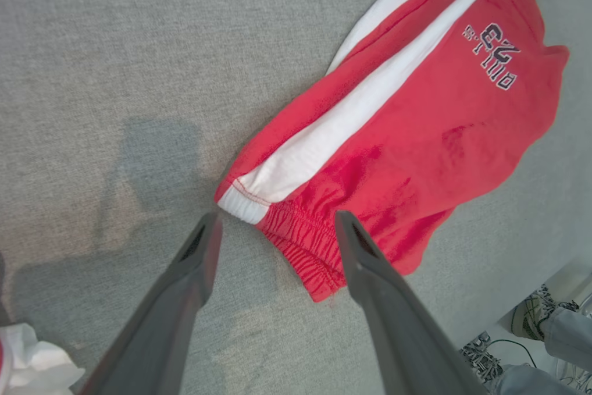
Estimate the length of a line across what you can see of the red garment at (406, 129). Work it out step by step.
Physical size ≈ 15.1 cm
Opposite edges: (333, 59), (477, 197)
Size in the image = √((477 − 333)² + (197 − 59)²) = 199 px
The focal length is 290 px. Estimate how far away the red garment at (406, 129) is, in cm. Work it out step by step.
Distance from the camera = focal length × physical size / size in the image = 290 × 15.1 / 199 = 22.0 cm
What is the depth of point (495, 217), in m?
0.276
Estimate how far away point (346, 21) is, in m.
0.201
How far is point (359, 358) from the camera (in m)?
0.228
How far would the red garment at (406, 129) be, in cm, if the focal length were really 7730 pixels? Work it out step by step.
Distance from the camera = focal length × physical size / size in the image = 7730 × 15.1 / 199 = 586.5 cm
